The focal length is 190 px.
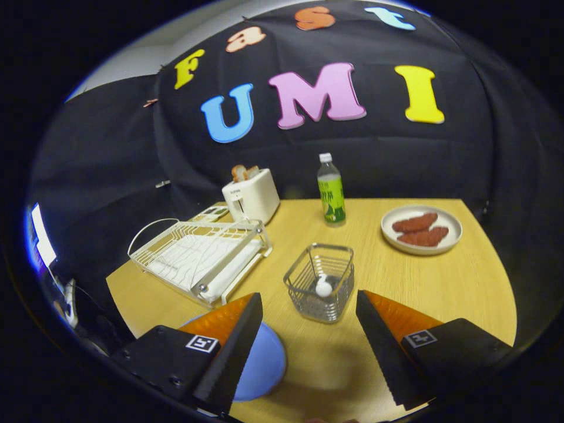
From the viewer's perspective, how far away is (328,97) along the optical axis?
57.2cm

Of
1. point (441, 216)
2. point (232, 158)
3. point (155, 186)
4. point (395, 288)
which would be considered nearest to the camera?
point (395, 288)

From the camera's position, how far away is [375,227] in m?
0.440

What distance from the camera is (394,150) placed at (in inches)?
22.49

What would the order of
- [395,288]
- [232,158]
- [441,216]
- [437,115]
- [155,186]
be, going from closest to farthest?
[395,288], [441,216], [437,115], [232,158], [155,186]

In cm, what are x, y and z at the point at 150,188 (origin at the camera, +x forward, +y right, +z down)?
(97.9, -82.0, -16.6)

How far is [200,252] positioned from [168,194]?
0.807m

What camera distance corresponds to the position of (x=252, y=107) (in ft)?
2.314

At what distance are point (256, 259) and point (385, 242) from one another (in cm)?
29.3

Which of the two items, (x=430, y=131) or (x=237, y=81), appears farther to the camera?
(x=237, y=81)

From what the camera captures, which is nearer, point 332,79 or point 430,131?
point 430,131

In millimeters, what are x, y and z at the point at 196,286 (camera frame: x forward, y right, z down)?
(272, -145, 136)

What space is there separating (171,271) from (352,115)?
0.822m

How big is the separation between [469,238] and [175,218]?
4.715ft

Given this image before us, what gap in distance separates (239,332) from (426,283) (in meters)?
0.305

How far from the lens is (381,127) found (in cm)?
55.3

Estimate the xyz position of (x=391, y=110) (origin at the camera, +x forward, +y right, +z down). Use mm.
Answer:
(506, 364, -418)

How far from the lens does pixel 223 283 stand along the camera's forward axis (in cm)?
35.9

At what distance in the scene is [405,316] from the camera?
0.261ft

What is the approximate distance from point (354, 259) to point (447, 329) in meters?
0.319

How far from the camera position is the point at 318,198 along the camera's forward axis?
0.793 meters

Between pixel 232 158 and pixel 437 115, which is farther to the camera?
pixel 232 158

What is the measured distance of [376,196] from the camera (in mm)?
682
